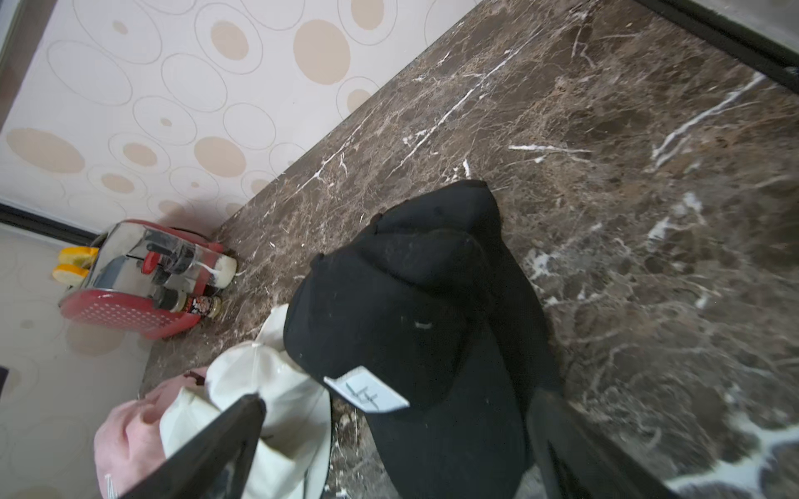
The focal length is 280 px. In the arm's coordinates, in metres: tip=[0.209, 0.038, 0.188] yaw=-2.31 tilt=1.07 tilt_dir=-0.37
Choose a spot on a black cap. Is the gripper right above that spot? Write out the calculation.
Black cap: pixel (392, 305)
Spot straight below the gripper: (508, 410)
Offset right in the picture ≈ -0.037 m
Offset up in the picture ≈ 0.053 m
Picture right, in the arm's axes = (cos(yaw), sin(yaw)) = (cos(-2.31), sin(-2.31)) = (-0.674, -0.739)
Picture up, in the arm's axes = (-sin(yaw), cos(yaw)) = (0.739, -0.674)
Move = offset right * picture right + offset up * picture up = -0.037 * (-0.674, -0.739) + 0.053 * (0.739, -0.674) = (0.064, -0.008) m
New position = tip + move = (0.209, 0.038) + (0.064, -0.008) = (0.273, 0.030) m
Length of the move = sqrt(0.064^2 + (-0.008)^2) = 0.064 m
Lined up (within 0.02 m)? 0.064 >= 0.02, so no
